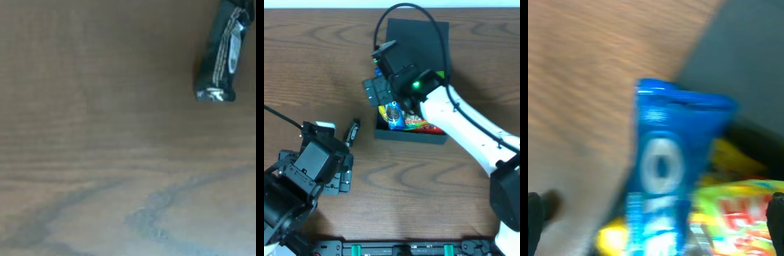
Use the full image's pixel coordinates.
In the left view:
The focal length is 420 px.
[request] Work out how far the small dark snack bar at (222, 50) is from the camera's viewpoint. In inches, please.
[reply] About 11.8 in
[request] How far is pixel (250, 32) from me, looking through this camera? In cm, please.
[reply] About 32.2 cm
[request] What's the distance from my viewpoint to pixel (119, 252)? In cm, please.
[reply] About 31.4 cm
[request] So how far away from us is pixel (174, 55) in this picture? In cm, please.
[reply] About 33.1 cm
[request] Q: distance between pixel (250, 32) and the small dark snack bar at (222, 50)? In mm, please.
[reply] About 40 mm
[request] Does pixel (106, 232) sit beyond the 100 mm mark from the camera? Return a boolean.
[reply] True
